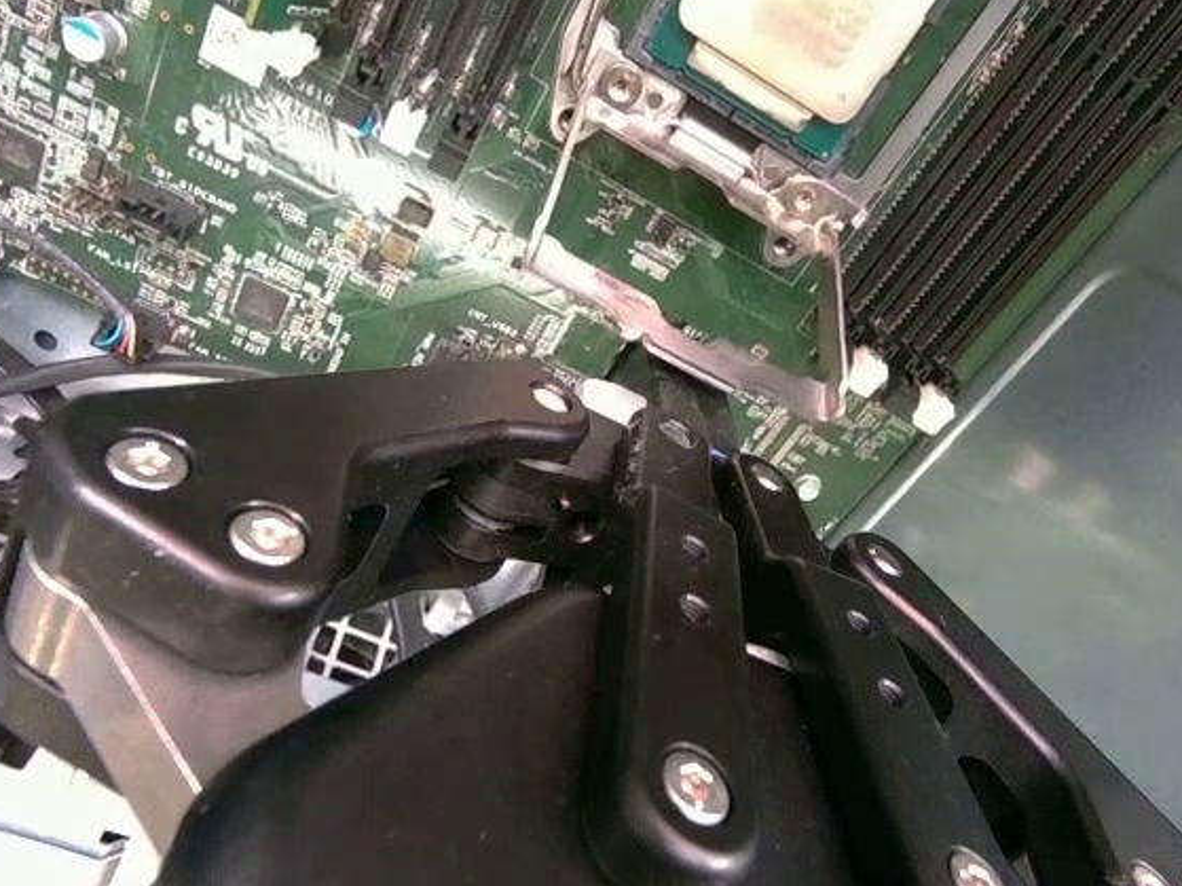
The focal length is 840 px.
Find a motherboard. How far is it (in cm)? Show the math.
Pixel: (314, 138)
Opposite edges: (24, 227), (1104, 227)
Span in the image = 1104 - 24 = 1080 px
Real span: about 24.8 cm
Depth = focal length * real span / span in the image = 840 * 24.8 / 1080 = 19.3 cm
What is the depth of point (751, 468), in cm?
12.9
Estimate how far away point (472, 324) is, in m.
0.20
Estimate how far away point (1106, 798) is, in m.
0.09
